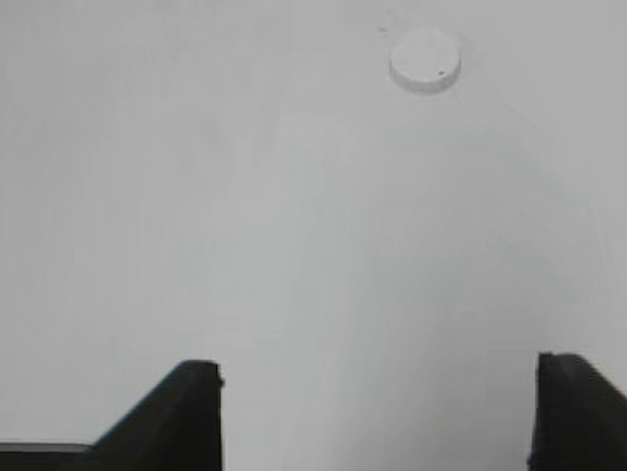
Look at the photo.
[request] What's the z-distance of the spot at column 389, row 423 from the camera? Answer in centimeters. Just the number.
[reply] 34.9
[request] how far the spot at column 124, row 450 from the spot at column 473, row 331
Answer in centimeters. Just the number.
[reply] 29.3
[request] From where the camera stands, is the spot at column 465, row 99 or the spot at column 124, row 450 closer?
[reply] spot at column 124, row 450
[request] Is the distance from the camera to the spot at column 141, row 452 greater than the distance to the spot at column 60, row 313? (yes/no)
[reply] No.
